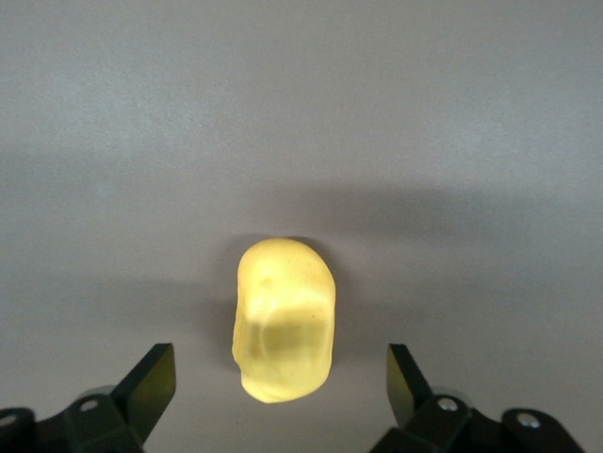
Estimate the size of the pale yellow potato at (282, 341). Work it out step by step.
Actual span ≈ 8.3 cm
Edge pixels: (278, 401), (290, 239)
Span in the image = sqrt((290 - 278)^2 + (401 - 239)^2) = 162 px
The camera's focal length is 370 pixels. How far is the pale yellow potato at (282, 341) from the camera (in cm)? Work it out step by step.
Depth = focal length * actual span / span in the image = 370 * 8.3 / 162 = 19.0 cm
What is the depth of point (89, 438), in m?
0.092
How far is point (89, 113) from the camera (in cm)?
20.7
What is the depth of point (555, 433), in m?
0.091
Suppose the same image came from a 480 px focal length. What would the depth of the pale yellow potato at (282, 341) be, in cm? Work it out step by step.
Depth = focal length * actual span / span in the image = 480 * 8.3 / 162 = 24.6 cm
